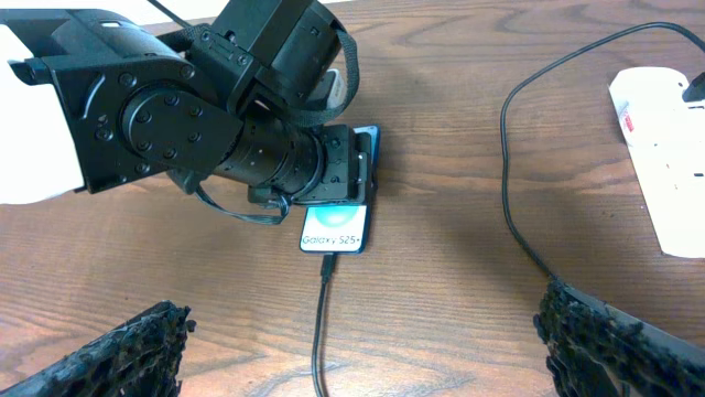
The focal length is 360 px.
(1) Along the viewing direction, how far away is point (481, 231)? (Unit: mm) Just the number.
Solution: 363
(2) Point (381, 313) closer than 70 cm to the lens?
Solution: yes
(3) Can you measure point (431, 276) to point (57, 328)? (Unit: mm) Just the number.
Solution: 422
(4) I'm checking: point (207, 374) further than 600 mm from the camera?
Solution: no
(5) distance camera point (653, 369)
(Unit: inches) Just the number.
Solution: 2.4
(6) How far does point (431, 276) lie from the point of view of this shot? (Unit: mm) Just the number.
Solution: 351
